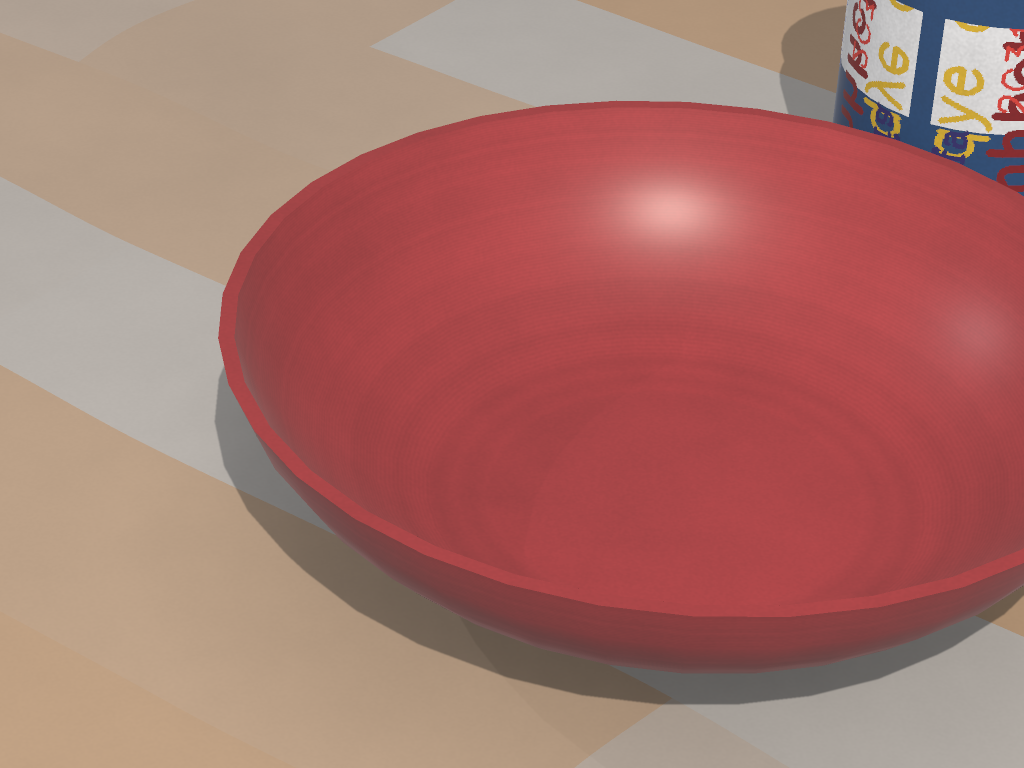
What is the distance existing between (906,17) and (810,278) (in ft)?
0.193

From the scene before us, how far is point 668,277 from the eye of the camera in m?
0.564

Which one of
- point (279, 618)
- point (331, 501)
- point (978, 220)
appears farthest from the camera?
point (978, 220)

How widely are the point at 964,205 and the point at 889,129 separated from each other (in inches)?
1.32

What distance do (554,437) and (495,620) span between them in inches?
3.75

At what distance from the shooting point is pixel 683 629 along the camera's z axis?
424 millimetres

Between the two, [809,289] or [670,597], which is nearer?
[670,597]

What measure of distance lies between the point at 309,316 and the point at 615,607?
0.409ft

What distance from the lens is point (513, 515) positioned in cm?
50.9

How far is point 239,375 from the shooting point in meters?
0.473

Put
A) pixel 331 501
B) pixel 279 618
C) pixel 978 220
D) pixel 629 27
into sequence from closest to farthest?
pixel 331 501, pixel 279 618, pixel 978 220, pixel 629 27

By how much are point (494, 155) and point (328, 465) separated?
0.096m

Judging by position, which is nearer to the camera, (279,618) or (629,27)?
(279,618)

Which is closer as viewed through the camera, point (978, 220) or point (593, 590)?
point (593, 590)

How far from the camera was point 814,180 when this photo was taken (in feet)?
1.845

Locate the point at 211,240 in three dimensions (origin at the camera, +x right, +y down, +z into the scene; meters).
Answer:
(-0.069, -0.033, 0.598)

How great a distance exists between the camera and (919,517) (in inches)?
20.15

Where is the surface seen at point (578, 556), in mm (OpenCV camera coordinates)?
(13, 33, 499)

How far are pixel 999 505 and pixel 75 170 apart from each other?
24.3 cm

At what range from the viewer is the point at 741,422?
53.8 centimetres

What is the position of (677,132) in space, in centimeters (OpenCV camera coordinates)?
(3.6, -5.4, 56.6)

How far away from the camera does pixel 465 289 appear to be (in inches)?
21.72

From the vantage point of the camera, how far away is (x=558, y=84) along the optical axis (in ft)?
2.194
